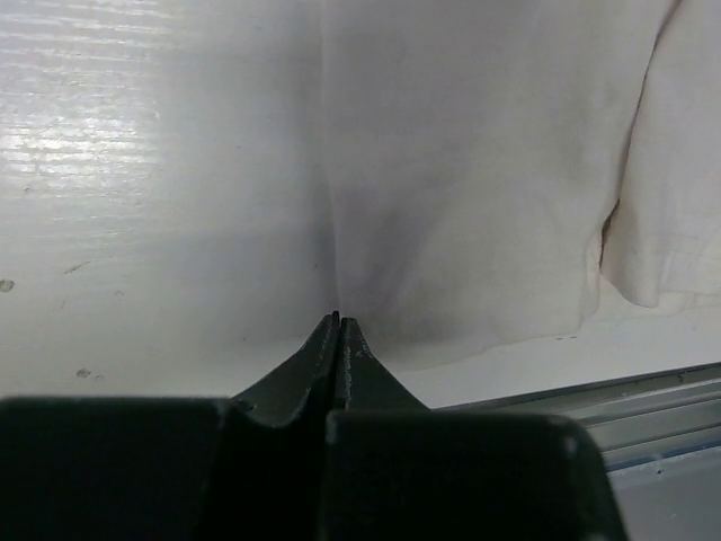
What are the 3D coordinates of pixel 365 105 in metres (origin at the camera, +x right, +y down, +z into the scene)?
(0.002, -0.049, 0.128)

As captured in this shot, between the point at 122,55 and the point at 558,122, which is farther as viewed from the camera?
the point at 558,122

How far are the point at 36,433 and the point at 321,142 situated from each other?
11.2 centimetres

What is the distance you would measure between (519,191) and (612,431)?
0.604 feet

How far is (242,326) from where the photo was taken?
0.157 metres

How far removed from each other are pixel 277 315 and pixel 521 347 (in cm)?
11.3

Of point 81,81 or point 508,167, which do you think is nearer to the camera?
point 81,81

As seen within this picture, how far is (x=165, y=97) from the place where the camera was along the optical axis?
0.115 m

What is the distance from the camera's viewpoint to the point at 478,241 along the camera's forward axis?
0.515 ft

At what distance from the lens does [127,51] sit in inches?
4.24

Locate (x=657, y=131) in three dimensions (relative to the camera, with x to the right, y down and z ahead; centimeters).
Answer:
(10.4, -4.9, 15.2)

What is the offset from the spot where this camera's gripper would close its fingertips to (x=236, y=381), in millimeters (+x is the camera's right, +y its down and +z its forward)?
(-41, 24, 20)

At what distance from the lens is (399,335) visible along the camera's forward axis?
0.566 ft

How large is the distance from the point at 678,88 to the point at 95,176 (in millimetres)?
184

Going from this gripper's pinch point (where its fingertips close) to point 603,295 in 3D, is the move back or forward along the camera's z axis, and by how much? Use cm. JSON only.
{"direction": "forward", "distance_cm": 4.7}

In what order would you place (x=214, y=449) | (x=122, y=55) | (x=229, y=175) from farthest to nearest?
(x=229, y=175) > (x=122, y=55) > (x=214, y=449)

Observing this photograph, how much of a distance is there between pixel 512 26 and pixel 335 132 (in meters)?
0.058

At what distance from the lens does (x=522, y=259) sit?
16.2cm

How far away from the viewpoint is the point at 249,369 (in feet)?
0.551

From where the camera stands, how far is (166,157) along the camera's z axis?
0.402 ft

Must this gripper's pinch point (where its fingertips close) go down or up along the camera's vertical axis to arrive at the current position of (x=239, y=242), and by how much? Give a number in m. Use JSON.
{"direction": "up", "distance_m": 0.027}

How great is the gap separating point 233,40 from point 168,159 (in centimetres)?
3.7

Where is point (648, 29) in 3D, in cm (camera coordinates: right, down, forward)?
(8.8, -7.4, 13.3)

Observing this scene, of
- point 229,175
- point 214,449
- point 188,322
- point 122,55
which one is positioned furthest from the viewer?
point 188,322

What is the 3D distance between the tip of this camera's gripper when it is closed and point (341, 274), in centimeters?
1.9

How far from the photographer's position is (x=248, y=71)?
117mm

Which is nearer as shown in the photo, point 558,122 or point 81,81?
point 81,81
